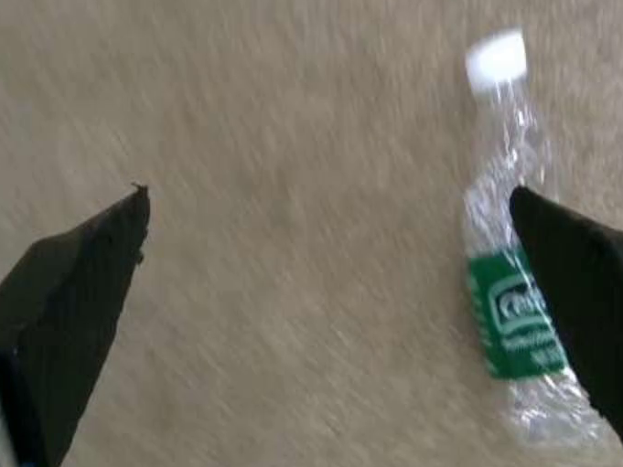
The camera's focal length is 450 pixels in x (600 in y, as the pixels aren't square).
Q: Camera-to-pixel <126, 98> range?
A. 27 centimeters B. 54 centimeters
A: A
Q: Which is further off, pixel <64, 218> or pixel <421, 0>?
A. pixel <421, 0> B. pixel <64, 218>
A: A
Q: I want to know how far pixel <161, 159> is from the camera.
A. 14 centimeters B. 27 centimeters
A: B
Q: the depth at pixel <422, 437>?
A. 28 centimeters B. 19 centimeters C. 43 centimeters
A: A
